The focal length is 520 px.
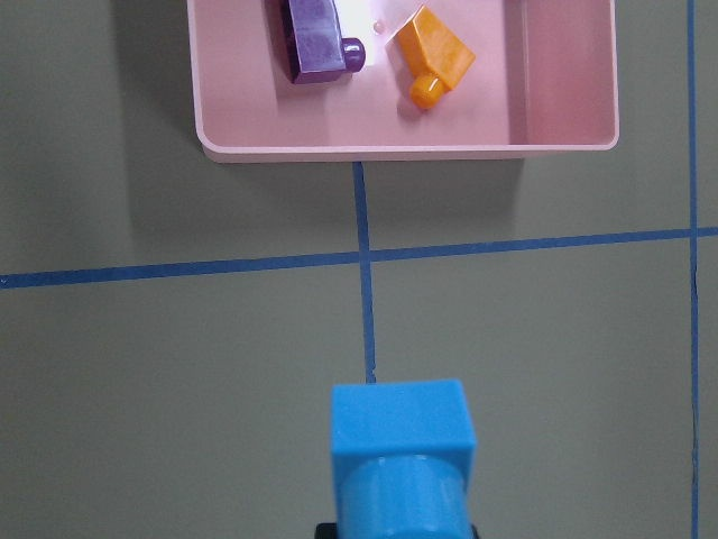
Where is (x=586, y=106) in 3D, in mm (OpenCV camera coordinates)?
(191, -140, 440)

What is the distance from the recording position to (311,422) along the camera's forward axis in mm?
447

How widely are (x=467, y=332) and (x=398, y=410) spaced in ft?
1.211

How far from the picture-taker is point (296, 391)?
0.442 metres

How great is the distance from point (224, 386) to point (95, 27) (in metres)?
0.286

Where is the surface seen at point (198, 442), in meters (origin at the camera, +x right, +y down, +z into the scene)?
(-0.129, 0.136, 0.416)

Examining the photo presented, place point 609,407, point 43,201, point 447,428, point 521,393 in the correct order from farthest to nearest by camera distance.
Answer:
1. point 609,407
2. point 521,393
3. point 43,201
4. point 447,428

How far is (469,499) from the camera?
0.504 meters

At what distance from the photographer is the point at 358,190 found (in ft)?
1.483

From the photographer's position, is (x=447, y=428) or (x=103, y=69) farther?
(x=103, y=69)

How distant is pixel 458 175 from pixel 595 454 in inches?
13.04

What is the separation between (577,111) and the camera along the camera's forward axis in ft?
1.473

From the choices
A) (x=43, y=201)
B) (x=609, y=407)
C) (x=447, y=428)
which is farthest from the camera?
(x=609, y=407)

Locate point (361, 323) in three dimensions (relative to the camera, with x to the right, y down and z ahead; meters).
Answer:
(0.002, 0.045, 0.458)

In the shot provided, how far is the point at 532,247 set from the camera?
1.686ft

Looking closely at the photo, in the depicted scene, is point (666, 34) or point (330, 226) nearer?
point (330, 226)

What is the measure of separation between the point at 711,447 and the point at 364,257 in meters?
0.492

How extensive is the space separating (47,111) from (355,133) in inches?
9.12

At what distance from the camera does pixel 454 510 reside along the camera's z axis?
0.120m

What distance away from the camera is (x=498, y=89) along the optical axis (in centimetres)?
49.2

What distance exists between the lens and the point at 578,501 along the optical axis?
0.548 metres

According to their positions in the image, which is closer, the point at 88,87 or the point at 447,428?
the point at 447,428

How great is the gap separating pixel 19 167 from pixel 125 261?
0.310ft
